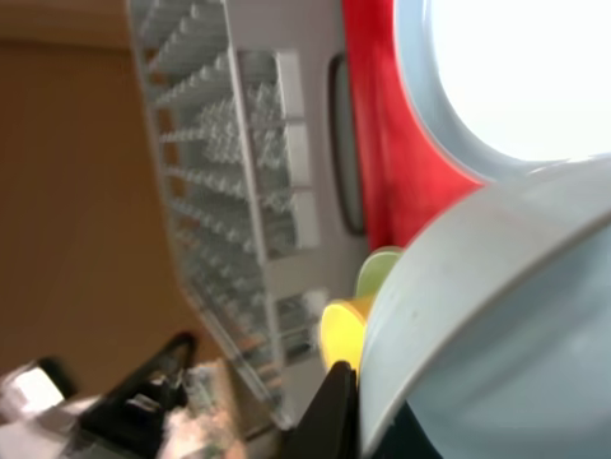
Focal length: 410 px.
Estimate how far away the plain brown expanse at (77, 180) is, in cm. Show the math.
Actual span ≈ 62.2 cm
Edges: (77, 47), (77, 376)
Apparent span = 376 − 47 = 329 px
Depth = focal length × actual span / apparent span = 410 × 62.2 / 329 = 77.5 cm
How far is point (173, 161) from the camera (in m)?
0.65
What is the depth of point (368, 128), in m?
0.32
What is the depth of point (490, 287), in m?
0.06
